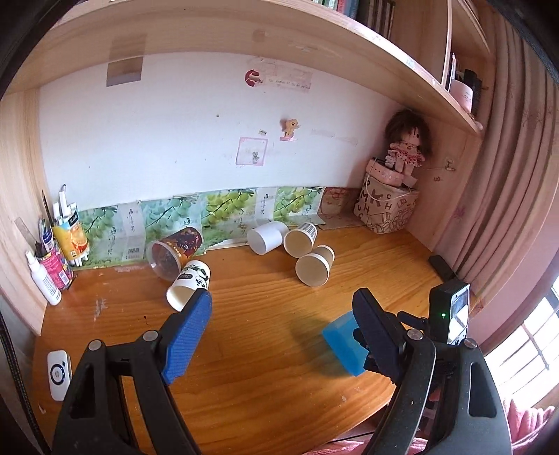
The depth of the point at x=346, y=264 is 20.7 inches.
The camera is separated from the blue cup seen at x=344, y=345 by 11.5 inches.
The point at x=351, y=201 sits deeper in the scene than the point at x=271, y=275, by 11.1 inches.
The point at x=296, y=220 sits 26.0 inches from the camera.
